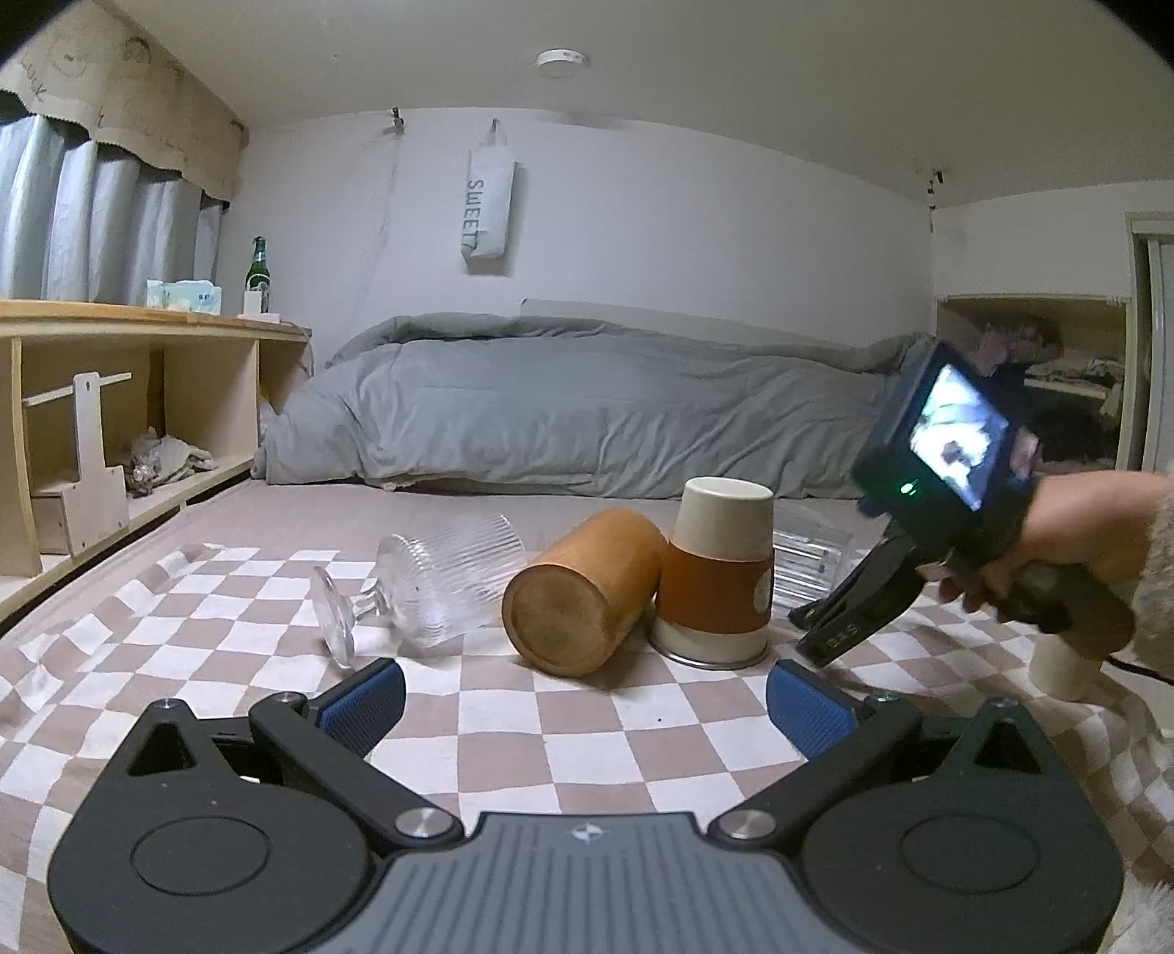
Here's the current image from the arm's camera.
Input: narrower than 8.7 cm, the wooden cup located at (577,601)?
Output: yes
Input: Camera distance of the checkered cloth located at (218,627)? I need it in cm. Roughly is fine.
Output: about 29 cm
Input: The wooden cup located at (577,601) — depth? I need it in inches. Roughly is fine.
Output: about 11 in
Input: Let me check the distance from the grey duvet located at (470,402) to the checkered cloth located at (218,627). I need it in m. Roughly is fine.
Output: about 0.76 m
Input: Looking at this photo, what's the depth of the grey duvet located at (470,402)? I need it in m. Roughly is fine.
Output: about 0.99 m
